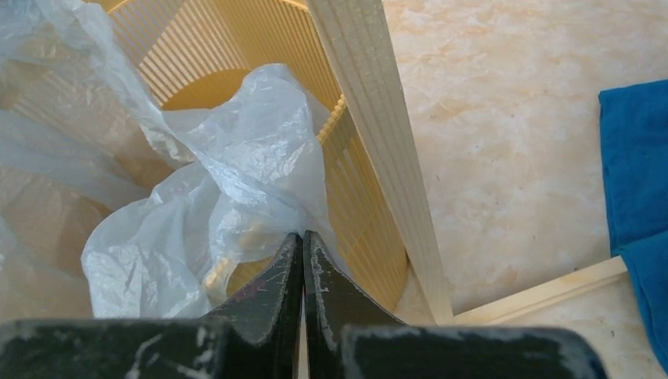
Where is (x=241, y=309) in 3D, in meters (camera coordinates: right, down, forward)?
(-0.018, 0.023, 0.081)

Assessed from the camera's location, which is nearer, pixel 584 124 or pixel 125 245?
pixel 125 245

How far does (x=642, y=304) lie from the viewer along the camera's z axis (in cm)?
33.4

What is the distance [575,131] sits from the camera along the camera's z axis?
1.461ft

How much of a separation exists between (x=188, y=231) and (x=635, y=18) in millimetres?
557

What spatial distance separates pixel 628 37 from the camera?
479mm

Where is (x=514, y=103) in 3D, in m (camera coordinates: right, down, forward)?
(0.204, -0.098, 0.482)

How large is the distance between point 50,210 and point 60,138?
0.175ft

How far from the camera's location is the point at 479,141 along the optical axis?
0.473 meters

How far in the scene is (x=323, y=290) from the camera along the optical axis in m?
0.092

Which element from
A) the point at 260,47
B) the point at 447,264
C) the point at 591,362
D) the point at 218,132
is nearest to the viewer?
the point at 591,362

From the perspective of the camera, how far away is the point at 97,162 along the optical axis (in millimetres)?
318

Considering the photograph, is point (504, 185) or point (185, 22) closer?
point (185, 22)

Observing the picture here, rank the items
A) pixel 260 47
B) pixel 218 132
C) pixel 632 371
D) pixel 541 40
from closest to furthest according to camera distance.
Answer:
pixel 218 132 < pixel 260 47 < pixel 632 371 < pixel 541 40

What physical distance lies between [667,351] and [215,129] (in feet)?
1.240

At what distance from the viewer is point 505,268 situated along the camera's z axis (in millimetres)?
403

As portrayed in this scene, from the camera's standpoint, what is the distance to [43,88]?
27.7 cm

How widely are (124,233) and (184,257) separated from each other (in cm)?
3.4

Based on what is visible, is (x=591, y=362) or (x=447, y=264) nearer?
(x=591, y=362)

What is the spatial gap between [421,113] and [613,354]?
304 millimetres

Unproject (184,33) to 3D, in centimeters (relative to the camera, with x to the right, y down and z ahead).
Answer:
(-11.4, -11.9, 31.2)

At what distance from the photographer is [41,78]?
0.897 ft

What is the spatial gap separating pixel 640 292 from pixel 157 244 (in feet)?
1.163
